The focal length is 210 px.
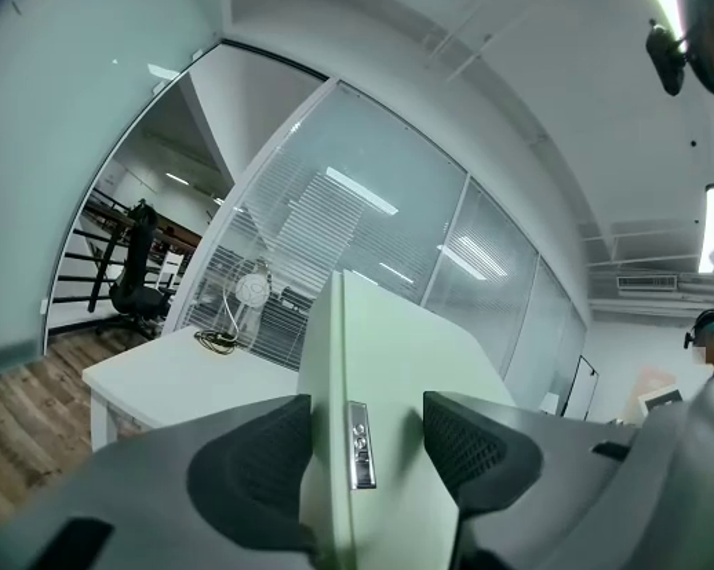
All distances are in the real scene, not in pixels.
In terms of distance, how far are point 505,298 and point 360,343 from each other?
1.642 metres

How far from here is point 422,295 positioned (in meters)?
1.089

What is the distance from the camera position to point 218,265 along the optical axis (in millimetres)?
797

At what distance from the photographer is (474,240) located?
1.238 meters

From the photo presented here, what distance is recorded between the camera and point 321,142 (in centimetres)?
95.3

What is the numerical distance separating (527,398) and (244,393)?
88.60 inches

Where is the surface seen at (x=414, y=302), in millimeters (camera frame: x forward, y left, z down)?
(1074, -303, 91)

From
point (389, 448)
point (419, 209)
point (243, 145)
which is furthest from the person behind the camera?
point (243, 145)

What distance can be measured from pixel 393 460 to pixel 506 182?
2008 millimetres

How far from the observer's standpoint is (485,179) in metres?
1.300

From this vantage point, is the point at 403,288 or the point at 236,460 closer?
the point at 236,460

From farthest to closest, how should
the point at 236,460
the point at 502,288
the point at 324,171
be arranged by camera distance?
1. the point at 502,288
2. the point at 324,171
3. the point at 236,460

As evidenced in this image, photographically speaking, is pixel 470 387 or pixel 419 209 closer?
pixel 470 387

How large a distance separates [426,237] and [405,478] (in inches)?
45.79

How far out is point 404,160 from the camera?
3.599 feet

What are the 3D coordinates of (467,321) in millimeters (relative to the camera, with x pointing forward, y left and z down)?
(1196, -699, 227)

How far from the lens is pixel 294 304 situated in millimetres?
901

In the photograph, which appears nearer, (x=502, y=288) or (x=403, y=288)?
(x=403, y=288)

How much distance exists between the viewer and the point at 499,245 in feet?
4.353

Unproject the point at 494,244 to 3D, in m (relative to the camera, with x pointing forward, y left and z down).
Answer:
(1.306, -0.974, -0.301)

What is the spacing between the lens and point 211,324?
780mm

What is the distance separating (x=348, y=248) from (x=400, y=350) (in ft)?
2.938

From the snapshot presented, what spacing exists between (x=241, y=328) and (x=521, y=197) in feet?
7.330
